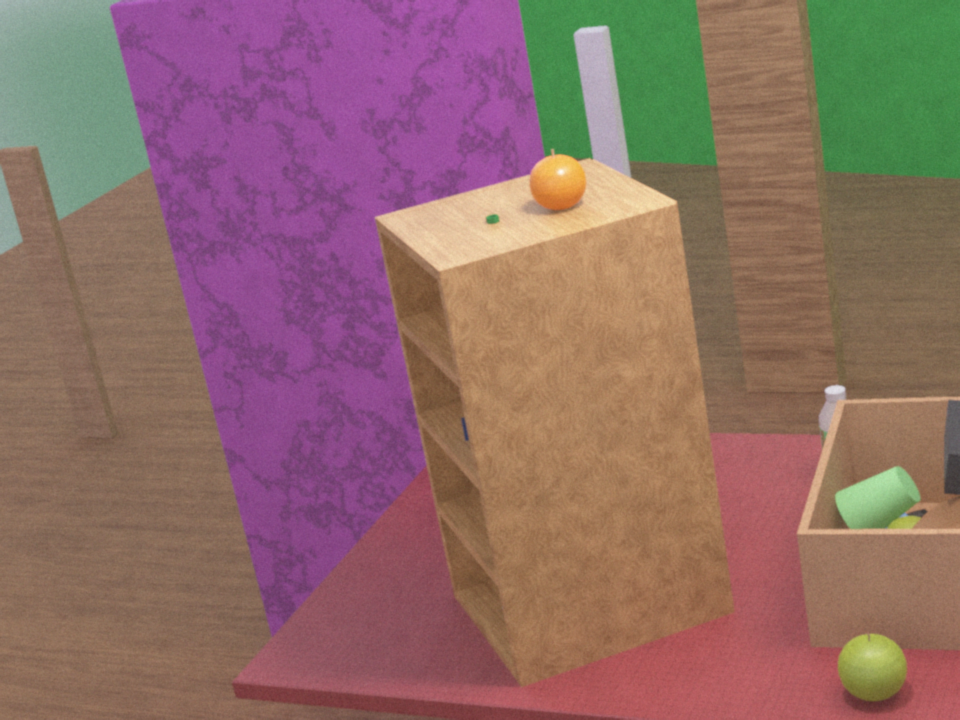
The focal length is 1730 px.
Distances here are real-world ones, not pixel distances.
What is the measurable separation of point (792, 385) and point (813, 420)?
0.19 metres

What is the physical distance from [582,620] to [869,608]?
37.5 centimetres

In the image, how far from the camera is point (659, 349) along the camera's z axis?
2.22m

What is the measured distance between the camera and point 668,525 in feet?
7.58

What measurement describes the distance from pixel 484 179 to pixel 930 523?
1.10m

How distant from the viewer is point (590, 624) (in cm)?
231.6

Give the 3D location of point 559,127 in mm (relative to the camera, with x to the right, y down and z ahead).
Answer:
(325, -950, 7062)

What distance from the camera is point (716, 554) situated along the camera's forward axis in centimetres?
234.9

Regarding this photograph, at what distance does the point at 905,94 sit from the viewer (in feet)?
19.65

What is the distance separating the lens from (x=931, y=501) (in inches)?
100.98

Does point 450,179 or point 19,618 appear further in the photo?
point 19,618

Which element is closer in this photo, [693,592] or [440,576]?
[693,592]

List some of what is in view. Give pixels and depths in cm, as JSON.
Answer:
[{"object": "cup", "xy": [878, 500], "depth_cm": 238.1}]

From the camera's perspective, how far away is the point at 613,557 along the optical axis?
2.30 m

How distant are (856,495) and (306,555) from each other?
152.6 cm

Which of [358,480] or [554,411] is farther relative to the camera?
[358,480]

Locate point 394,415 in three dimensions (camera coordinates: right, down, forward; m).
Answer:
(-0.167, 0.109, 3.381)

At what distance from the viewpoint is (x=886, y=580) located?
2201 millimetres
